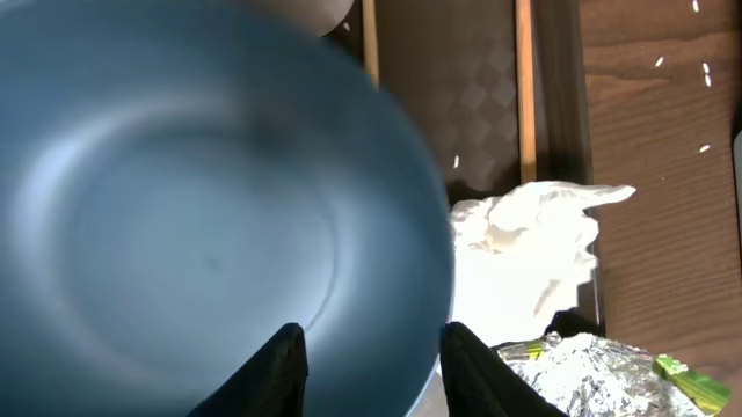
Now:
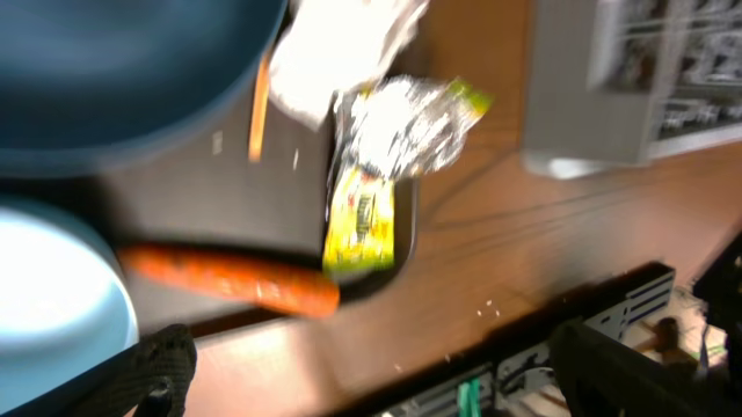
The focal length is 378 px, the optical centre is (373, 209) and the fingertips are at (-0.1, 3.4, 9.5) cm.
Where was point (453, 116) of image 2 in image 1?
[666, 401]
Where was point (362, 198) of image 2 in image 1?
out of view
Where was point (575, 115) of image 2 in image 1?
out of view
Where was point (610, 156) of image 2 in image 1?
out of view
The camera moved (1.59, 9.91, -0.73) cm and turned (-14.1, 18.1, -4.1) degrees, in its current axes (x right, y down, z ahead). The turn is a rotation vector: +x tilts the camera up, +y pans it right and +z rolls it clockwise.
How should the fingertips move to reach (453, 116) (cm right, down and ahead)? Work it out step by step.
In image 1: (666, 401)
Lens distortion: small
With the camera's turn undone = (666, 401) rotated by (14.1, -18.1, 4.1) degrees = (486, 287)
Disparity in y = 287 - 116 = 171 px
Pixels from centre = 287 - 209 = 78 px
Depth = (focal length * move down - pixels from centre * move ahead) / disparity = (378 * 9.91 - 78 * (-0.73)) / 171 = (3745.98 - (-56.94)) / 171 = 3802.92 / 171 = 22.2 cm
Right of the camera = (x - centre x) * depth / focal length = (453 - 373) * 22.2 / 378 = 4.7 cm
Down from the camera = (y - centre y) * depth / focal length = (116 - 209) * 22.2 / 378 = -5.5 cm
Offset = (right, down, depth) - fingertips = (4.7, -5.5, 22.2) - (-0.1, 3.4, 9.5) = (4.8, -8.9, 12.7) cm
Would the fingertips close on that exact spot? no
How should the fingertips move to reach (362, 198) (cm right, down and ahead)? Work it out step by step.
In image 1: out of view, so can't triangulate
Depth: about 26.0 cm
Right of the camera = (x - centre x) * depth / focal length = (362 - 373) * 26.0 / 378 = -0.8 cm
Down from the camera = (y - centre y) * depth / focal length = (198 - 209) * 26.0 / 378 = -0.8 cm
Offset = (right, down, depth) - fingertips = (-0.8, -0.8, 26.0) - (-0.1, 3.4, 9.5) = (-0.7, -4.2, 16.5) cm
Would the fingertips close on that exact spot? no
